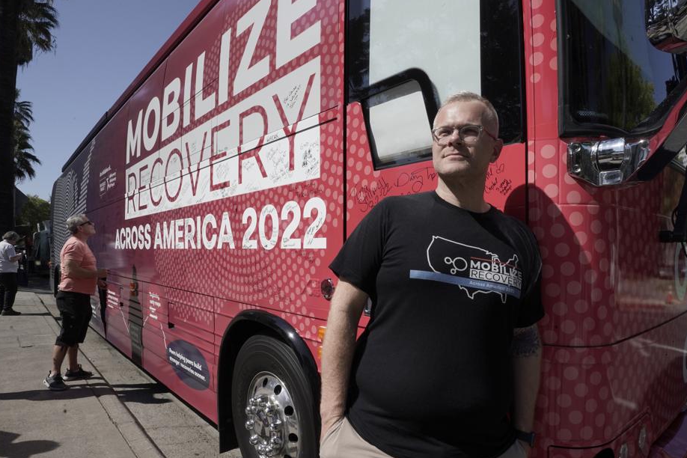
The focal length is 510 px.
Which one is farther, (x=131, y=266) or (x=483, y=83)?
(x=131, y=266)

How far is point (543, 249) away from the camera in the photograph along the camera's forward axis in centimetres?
155

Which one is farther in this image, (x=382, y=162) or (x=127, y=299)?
(x=127, y=299)

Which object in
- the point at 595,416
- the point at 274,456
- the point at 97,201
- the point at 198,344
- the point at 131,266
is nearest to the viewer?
the point at 595,416

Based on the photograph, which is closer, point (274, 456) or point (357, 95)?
point (357, 95)

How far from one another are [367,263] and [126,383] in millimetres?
5019

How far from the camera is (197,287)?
3622 mm

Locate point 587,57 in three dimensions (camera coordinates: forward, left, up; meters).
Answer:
(1.58, -0.77, 0.54)

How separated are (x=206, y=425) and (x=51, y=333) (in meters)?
5.84

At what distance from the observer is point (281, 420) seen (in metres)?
2.62

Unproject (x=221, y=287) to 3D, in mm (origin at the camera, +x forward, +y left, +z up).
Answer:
(3252, 775, -375)

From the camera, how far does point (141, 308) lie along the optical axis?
502 cm

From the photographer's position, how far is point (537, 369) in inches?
60.3

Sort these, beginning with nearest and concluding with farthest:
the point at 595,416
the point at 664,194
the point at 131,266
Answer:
the point at 595,416
the point at 664,194
the point at 131,266

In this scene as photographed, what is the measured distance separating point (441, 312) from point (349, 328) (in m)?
0.33

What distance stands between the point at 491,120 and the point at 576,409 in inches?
36.3

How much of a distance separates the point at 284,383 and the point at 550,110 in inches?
71.2

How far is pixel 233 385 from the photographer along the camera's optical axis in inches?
119

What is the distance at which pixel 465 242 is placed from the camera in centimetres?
148

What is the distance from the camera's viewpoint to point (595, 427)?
1.54 meters

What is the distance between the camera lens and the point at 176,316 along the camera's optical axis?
4.05 m

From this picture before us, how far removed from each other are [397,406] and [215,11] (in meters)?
3.07

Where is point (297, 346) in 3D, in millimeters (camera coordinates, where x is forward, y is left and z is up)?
(2411, 218, -560)
